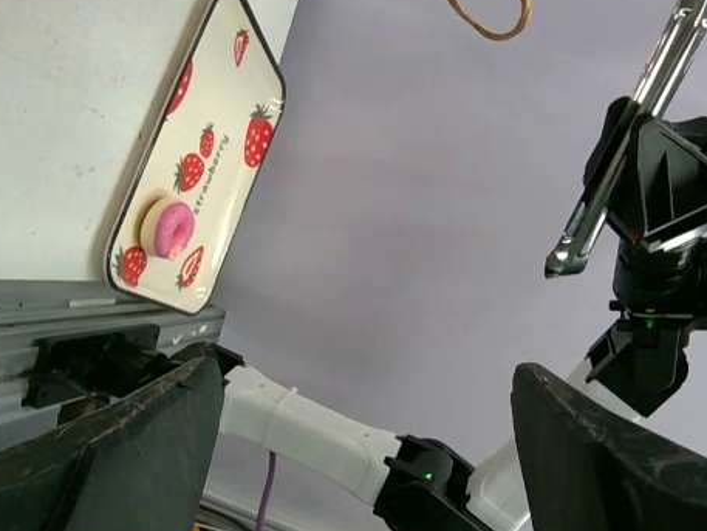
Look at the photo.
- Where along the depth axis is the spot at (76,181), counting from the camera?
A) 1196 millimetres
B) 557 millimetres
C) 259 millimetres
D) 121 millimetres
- B
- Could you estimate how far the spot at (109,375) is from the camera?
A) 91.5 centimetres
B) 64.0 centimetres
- B
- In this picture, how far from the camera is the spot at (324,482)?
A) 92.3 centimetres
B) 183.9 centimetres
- A
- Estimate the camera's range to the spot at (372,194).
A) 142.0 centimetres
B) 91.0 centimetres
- B
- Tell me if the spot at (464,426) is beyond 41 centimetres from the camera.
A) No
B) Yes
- B
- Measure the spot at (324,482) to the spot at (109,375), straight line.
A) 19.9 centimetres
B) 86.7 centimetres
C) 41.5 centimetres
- C
